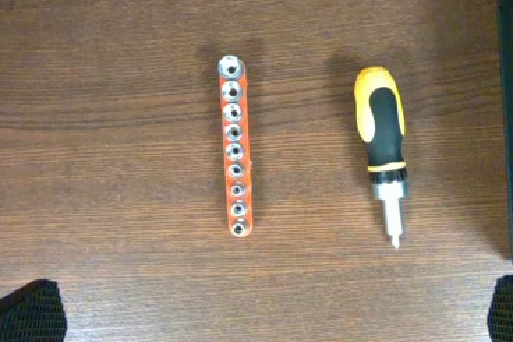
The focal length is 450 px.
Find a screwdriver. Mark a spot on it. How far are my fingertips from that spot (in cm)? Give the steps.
Where the fingertips would meet: pixel (275, 303), depth ≈ 9.5 cm
Screwdriver: pixel (379, 103), depth ≈ 28.3 cm
Forward = object depth − fingertip depth = 28.3 − 9.5 = 18.8 cm
Right of the fingertips ≈ 6.3 cm
Down from the fingertips ≈ -5.8 cm
Total distance = √(forward² + right² + down²) = √(18.8² + 6.3² + (-5.8)²) = 20.7 cm
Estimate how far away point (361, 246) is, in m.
0.31
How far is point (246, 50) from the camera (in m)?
0.32
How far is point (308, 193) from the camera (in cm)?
31.3
